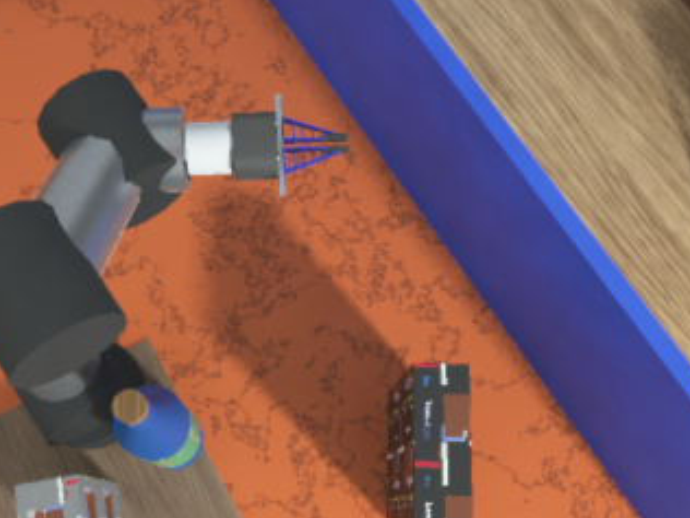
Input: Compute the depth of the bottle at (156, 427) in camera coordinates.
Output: about 76.4cm
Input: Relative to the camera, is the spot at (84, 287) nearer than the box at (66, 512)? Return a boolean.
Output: true
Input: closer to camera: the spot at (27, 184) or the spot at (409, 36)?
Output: the spot at (409, 36)
